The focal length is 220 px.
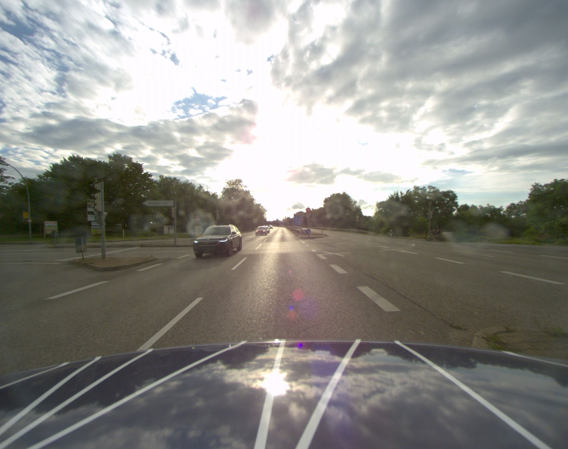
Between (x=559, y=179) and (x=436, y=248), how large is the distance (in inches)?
2201

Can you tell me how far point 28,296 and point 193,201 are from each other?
62.4 m

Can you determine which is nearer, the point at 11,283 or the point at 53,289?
the point at 53,289

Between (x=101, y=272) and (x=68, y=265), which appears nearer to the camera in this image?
(x=101, y=272)

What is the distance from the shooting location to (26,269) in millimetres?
9655

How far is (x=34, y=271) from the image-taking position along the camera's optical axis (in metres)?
9.35

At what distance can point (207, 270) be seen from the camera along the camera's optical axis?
27.8ft

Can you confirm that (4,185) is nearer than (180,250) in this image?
No

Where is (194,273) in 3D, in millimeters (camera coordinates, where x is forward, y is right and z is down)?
(8128, -3317, 1804)

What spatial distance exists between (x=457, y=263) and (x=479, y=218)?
7737cm

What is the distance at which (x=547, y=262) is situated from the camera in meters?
10.3

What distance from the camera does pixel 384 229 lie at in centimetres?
3862

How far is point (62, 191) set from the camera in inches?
1110

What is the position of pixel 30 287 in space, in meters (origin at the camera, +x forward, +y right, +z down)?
(6.78, -7.84, 1.94)

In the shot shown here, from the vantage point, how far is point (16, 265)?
1095 centimetres

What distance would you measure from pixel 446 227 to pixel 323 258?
4384 cm

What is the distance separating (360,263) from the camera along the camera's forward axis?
358 inches

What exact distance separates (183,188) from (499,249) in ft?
249

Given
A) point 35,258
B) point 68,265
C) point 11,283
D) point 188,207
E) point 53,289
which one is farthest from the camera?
point 188,207

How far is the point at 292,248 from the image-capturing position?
15.3 m

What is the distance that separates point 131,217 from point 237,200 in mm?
36166

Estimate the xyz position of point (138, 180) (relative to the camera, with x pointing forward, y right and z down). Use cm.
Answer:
(3507, -2306, -700)

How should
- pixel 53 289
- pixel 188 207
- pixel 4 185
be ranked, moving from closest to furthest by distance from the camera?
pixel 53 289 → pixel 4 185 → pixel 188 207
